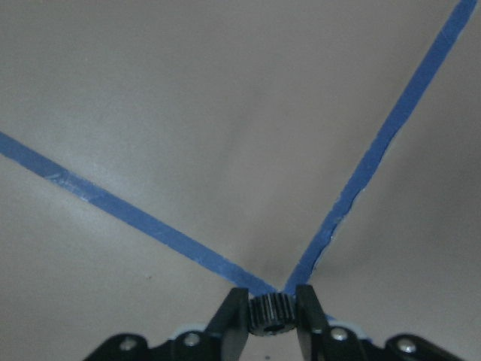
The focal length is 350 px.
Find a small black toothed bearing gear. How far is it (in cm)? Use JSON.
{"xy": [271, 310], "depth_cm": 13.9}
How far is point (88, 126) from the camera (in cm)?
18.3
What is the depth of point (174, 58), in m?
0.181
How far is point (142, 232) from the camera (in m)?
0.187
